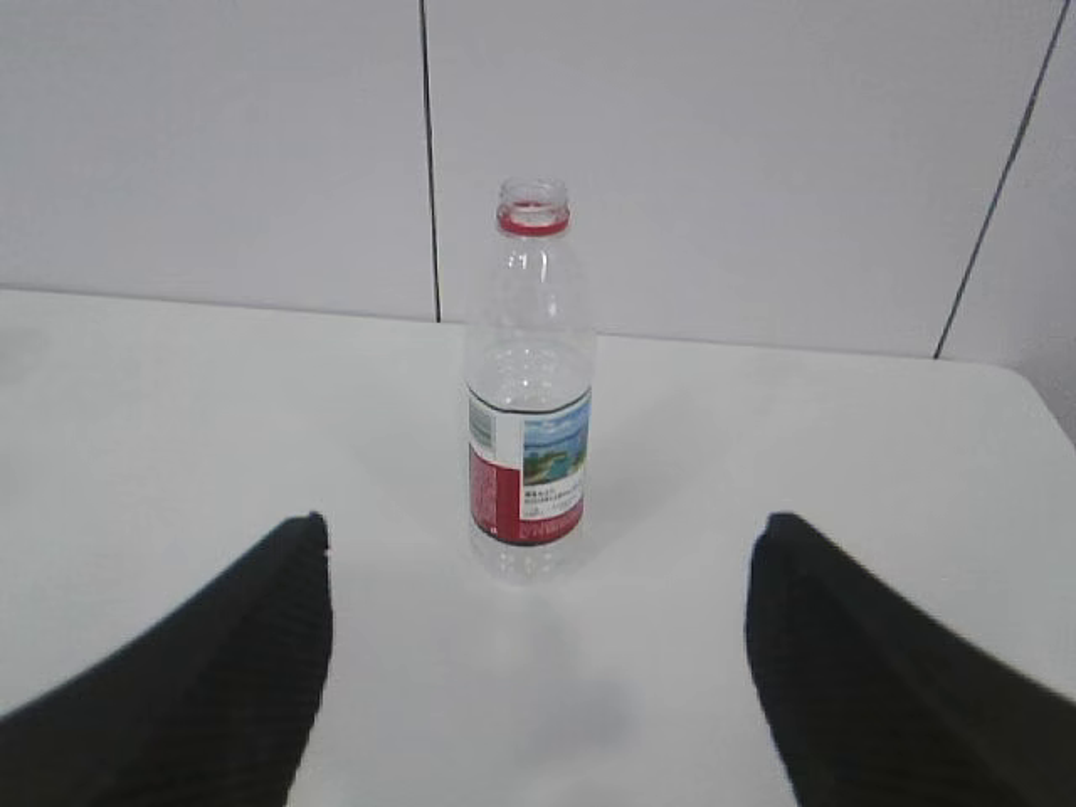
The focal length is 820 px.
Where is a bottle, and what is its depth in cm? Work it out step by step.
Location: (528, 370)
Endpoints: (466, 379), (590, 379)
Span in the image = 590 - 466 = 124 px
Actual span ≈ 5.9 cm
Distance from the camera = focal length * actual span / span in the image = 820 * 5.9 / 124 = 39.0 cm
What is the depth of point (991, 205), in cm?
58.1
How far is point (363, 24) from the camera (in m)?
0.552
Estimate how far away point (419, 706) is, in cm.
39.4
